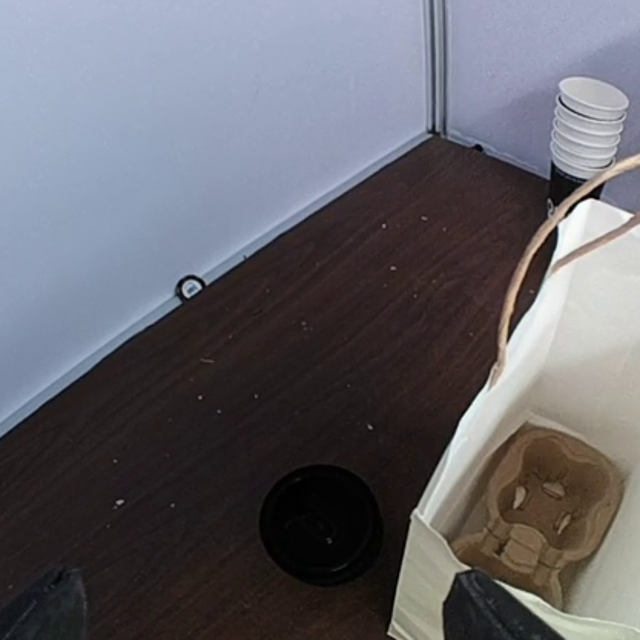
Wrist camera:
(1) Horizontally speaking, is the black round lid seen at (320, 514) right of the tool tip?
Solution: yes
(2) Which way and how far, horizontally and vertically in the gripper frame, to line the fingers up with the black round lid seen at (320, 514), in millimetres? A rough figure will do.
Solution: It's 42mm right and 197mm down.
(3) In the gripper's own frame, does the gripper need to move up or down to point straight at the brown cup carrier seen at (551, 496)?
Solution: Move down.
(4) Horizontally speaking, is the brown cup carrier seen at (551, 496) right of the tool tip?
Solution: yes
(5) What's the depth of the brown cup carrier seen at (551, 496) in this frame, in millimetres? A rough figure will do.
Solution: That's 389mm.
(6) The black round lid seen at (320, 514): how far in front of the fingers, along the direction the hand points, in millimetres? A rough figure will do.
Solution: Looks like 227mm.
